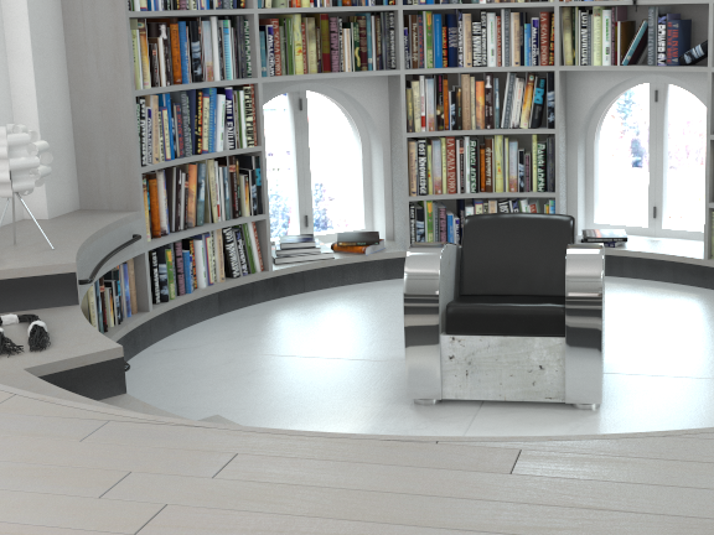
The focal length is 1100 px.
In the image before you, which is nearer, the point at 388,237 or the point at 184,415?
the point at 184,415

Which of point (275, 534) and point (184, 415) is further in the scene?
point (184, 415)

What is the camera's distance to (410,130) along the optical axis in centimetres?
662

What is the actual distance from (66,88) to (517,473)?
3.88 meters

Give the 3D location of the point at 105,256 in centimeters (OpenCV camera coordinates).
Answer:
(-111, -5, 501)

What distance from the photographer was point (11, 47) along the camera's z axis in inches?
207

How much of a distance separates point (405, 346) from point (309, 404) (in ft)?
1.65

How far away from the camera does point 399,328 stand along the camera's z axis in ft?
18.9

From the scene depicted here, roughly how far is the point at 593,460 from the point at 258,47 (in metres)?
4.25

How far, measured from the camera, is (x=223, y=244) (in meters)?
6.23

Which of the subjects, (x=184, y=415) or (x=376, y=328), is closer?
(x=184, y=415)

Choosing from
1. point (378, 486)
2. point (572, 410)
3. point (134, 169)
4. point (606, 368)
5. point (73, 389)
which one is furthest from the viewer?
point (134, 169)

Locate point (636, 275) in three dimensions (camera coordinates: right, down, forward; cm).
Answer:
(169, 5, 654)

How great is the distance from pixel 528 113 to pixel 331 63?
1.23 metres

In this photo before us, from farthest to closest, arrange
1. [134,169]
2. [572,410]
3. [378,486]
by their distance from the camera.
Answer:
[134,169]
[572,410]
[378,486]

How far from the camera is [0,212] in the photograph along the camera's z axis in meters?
5.28

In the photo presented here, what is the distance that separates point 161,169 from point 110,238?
0.65 meters

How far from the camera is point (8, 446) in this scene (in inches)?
103

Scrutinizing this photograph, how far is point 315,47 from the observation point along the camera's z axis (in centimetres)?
640

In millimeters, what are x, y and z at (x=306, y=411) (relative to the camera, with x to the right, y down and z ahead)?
(-206, 603, 4668)

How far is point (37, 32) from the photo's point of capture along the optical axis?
5266mm

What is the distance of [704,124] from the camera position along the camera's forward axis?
94.1ft

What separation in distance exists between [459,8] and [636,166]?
76.7 feet
